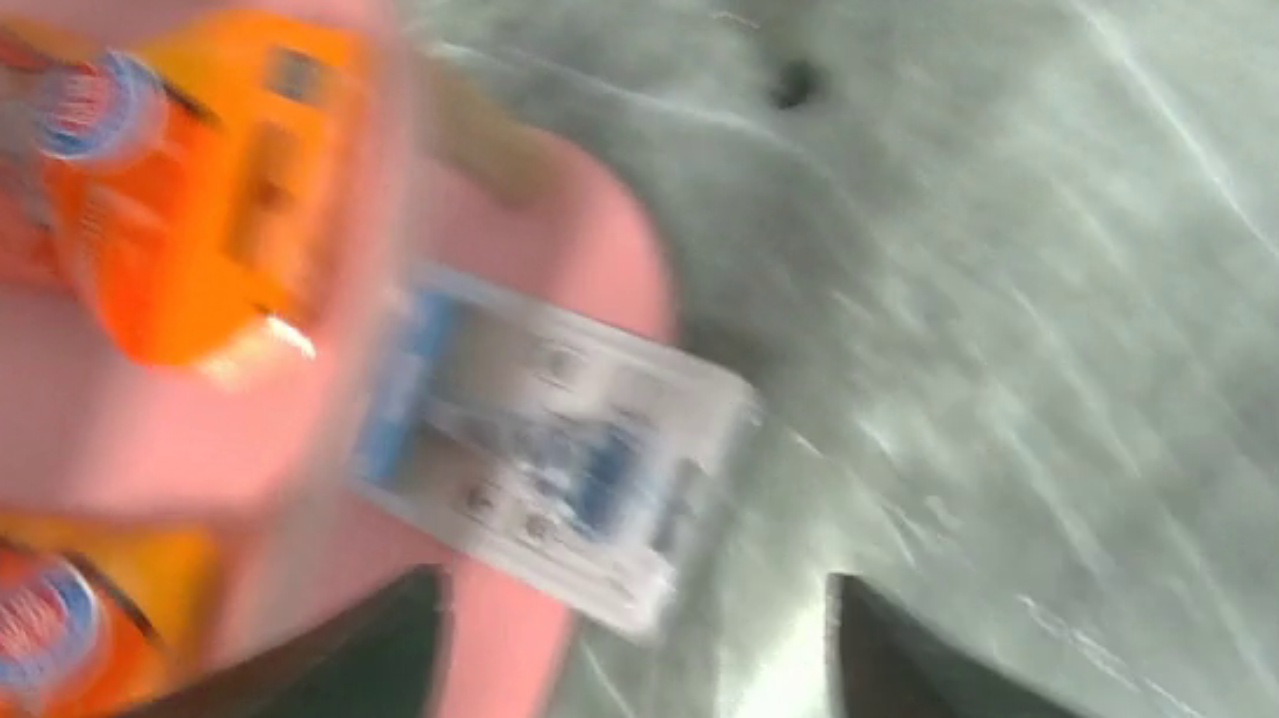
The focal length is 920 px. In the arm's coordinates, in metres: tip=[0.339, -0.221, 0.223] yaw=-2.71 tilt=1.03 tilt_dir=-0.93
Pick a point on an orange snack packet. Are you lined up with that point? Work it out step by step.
Orange snack packet: pixel (157, 178)
Where the gripper would land, going straight down: (847, 593)
Gap right in the image ≈ -0.092 m
Gap up in the image ≈ 0.077 m
Image right, in the arm's axes = (cos(yaw), sin(yaw)) = (cos(-2.71), sin(-2.71)) = (-0.908, -0.418)
Image up, in the arm's axes = (-sin(yaw), cos(yaw)) = (0.418, -0.908)
Move = gap right × image right + gap up × image up = -0.092 × (-0.908, -0.418) + 0.077 × (0.418, -0.908) = (0.116, -0.031) m
New position = tip + move = (0.339, -0.221) + (0.116, -0.031) = (0.455, -0.252) m
Distance to move = √(0.116² + (-0.031)²) = 0.120 m
Lined up (within 0.02 m)? 0.120 ≥ 0.02, so no
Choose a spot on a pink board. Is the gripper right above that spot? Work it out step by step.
Pink board: pixel (118, 440)
Where the gripper would land, going straight down: (847, 593)
Gap right in the image ≈ -0.137 m
Gap up in the image ≈ 0.033 m
Image right, in the arm's axes = (cos(yaw), sin(yaw)) = (cos(-2.71), sin(-2.71)) = (-0.908, -0.418)
Image up, in the arm's axes = (-sin(yaw), cos(yaw)) = (0.418, -0.908)
Move = gap right × image right + gap up × image up = -0.137 × (-0.908, -0.418) + 0.033 × (0.418, -0.908) = (0.138, 0.027) m
New position = tip + move = (0.339, -0.221) + (0.138, 0.027) = (0.477, -0.194) m
Distance to move = √(0.138² + 0.027²) = 0.141 m
Lined up (within 0.02 m)? 0.141 ≥ 0.02, so no
